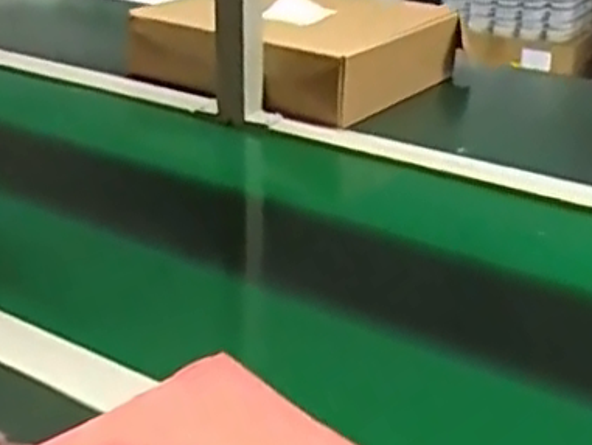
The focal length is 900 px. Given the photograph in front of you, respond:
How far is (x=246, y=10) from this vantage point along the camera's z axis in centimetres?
92.8

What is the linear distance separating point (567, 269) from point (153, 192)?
40.1cm

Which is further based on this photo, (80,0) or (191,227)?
(80,0)

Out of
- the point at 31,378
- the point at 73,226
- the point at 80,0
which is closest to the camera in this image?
the point at 31,378

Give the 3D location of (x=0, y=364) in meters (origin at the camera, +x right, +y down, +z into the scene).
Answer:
(-0.187, 0.090, 0.575)

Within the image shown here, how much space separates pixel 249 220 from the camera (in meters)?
0.93

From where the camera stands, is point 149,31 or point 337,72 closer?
point 337,72

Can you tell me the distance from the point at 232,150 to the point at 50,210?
0.22m

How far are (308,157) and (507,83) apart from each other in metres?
0.35

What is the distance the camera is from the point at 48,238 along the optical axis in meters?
0.88

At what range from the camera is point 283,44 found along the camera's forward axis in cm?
101.1

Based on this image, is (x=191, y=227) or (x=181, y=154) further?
(x=181, y=154)

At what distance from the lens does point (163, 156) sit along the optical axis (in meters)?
1.01

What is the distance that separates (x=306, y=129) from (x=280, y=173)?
58 millimetres

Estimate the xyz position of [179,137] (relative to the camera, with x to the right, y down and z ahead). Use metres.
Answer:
(-0.130, -0.095, 1.002)

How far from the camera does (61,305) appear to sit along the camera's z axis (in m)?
0.91

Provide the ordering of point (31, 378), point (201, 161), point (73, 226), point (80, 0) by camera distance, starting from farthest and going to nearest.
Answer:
1. point (80, 0)
2. point (201, 161)
3. point (73, 226)
4. point (31, 378)

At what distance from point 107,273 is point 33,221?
92 millimetres

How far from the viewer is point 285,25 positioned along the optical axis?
103.6cm

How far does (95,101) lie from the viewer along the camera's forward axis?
1.06 meters

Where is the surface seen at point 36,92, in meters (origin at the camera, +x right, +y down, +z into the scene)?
(-0.319, -0.159, 1.097)

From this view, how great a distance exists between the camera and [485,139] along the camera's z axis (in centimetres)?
118.1

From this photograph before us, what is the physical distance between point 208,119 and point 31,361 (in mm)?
464
